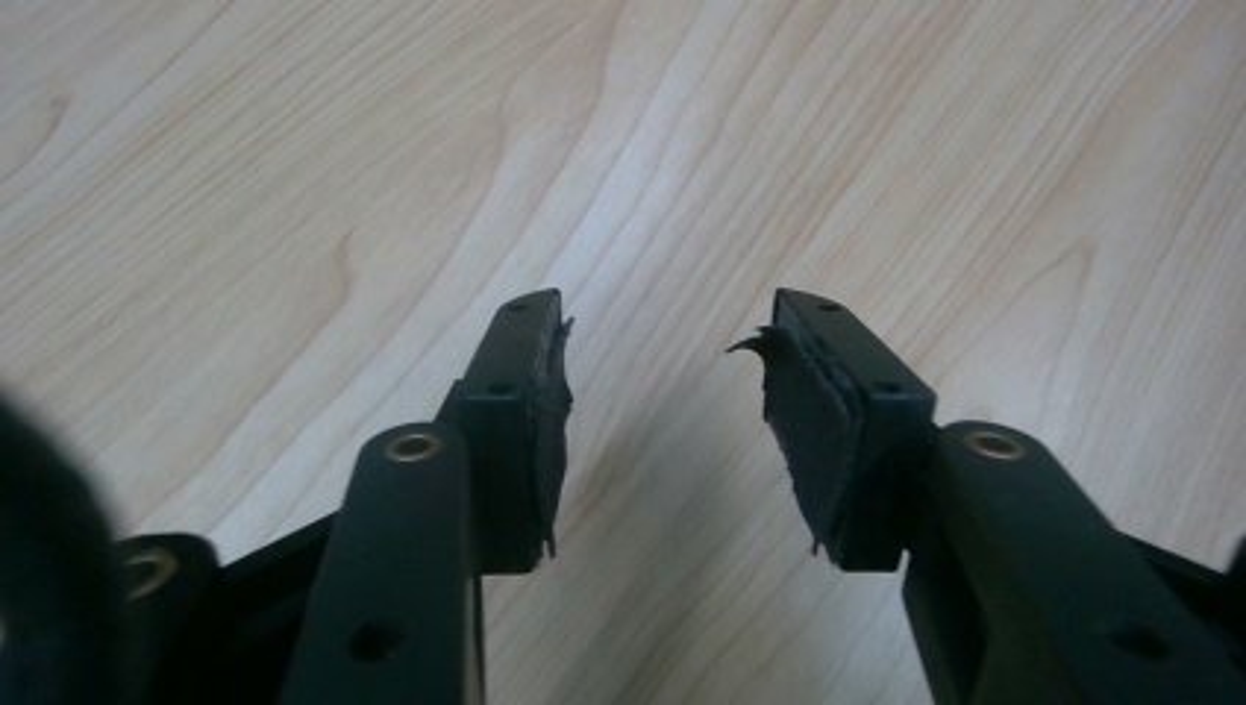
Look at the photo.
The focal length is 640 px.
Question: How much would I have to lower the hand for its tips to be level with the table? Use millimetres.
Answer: 18 mm.

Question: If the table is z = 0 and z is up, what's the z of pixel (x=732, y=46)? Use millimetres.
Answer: 0 mm.

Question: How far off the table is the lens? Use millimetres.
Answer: 121 mm.

